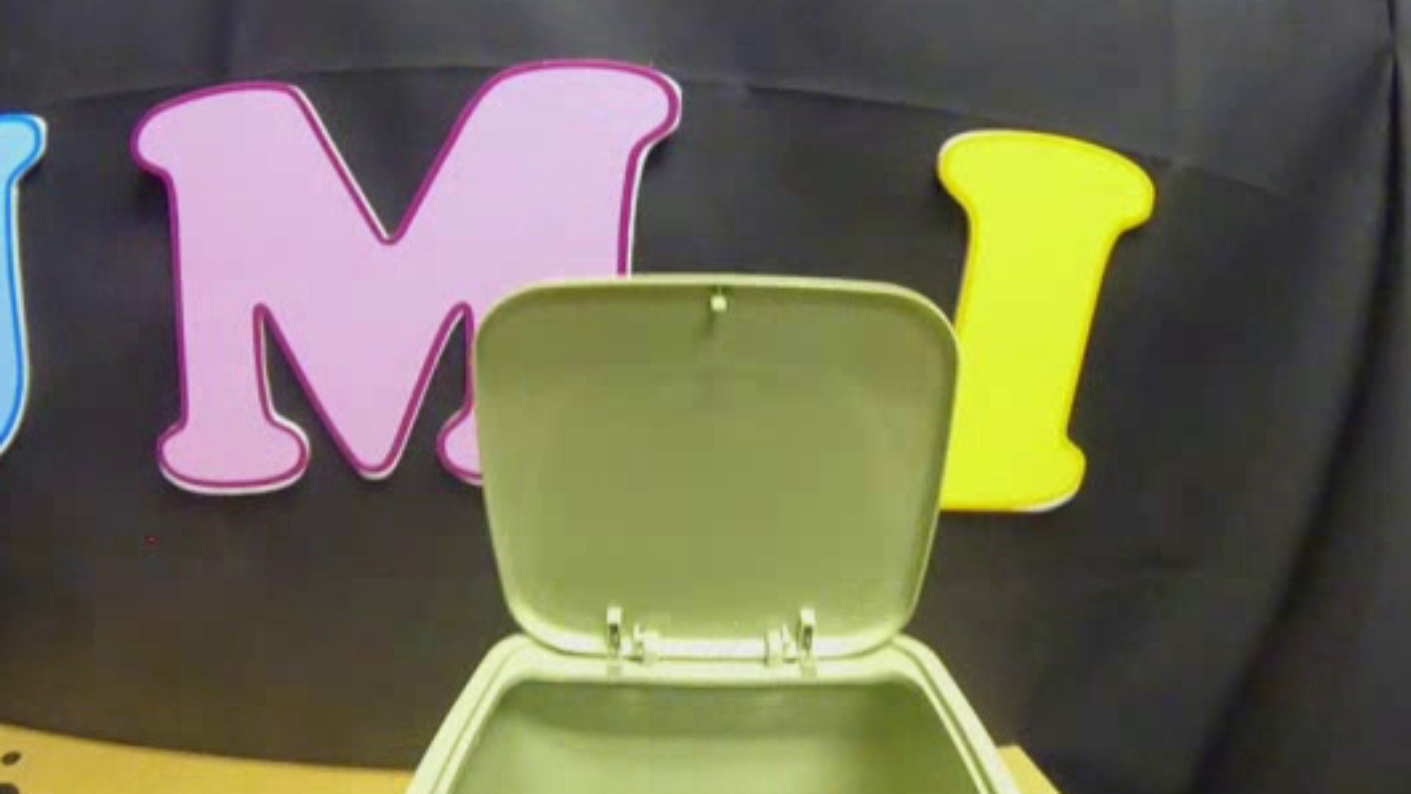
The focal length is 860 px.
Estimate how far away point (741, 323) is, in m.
0.316
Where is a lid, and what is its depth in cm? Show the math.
Pixel: (704, 408)
Edges: (480, 464), (941, 464)
Size in pixels = 941 − 480 = 461 px
Physical size ≈ 19.1 cm
Depth = focal length × physical size ÷ size in pixels = 860 × 19.1 ÷ 461 = 35.6 cm
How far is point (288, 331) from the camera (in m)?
0.473
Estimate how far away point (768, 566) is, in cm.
36.8
